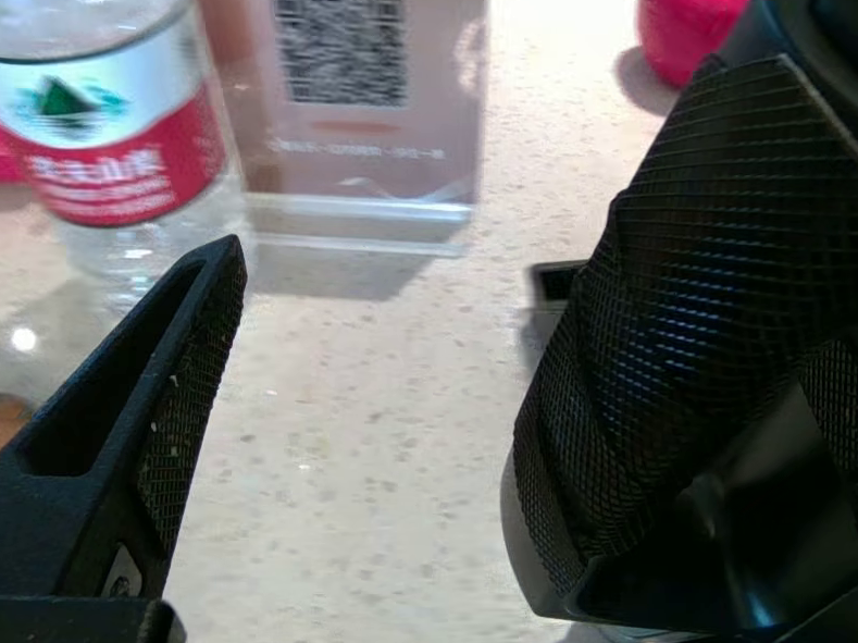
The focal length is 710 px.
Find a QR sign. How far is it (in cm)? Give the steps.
Location: (340, 31)
Edge pixels: (280, 47), (405, 51)
Size in pixels = √((405 - 280)² + (51 - 47)²) = 125 px
Actual size ≈ 4.6 cm
Depth = focal length × actual size / size in pixels = 710 × 4.6 / 125 = 26.1 cm
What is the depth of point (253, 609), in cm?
20.4
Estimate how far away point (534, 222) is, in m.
0.313
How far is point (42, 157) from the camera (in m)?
0.197
